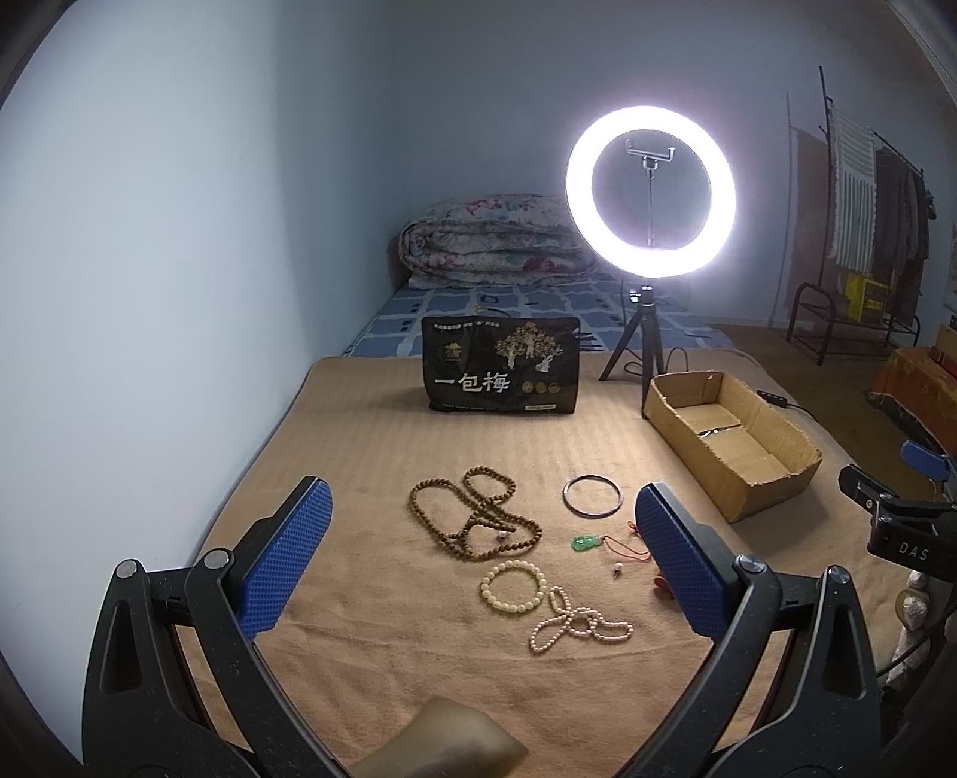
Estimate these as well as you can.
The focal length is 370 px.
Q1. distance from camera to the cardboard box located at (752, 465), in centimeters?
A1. 40 cm, roughly.

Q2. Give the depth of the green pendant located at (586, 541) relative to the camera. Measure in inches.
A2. That's 14 in.

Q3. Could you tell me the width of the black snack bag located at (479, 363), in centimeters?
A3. 14 cm, roughly.

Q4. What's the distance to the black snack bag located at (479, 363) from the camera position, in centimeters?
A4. About 55 cm.

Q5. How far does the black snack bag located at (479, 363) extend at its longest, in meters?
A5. Probably 0.23 m.

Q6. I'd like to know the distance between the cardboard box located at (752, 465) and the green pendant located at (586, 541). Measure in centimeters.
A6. The distance is about 28 cm.

